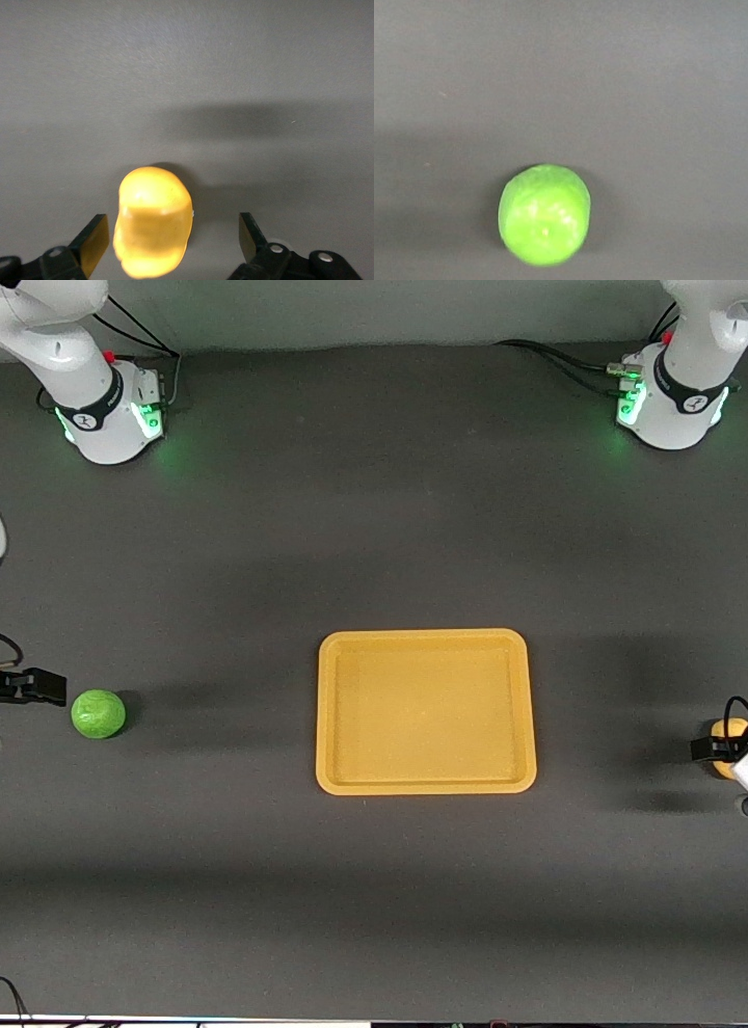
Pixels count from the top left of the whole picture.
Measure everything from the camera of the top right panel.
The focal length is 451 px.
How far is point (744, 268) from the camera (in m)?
0.39
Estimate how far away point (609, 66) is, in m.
0.36
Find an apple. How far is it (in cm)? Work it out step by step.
Location: (543, 215)
Edges: (544, 164), (544, 266)
Size in the image = 266 - 164 = 102 px
True size: about 7.8 cm
Distance = focal length * true size / size in the image = 451 * 7.8 / 102 = 34.5 cm
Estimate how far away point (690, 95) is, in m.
0.36
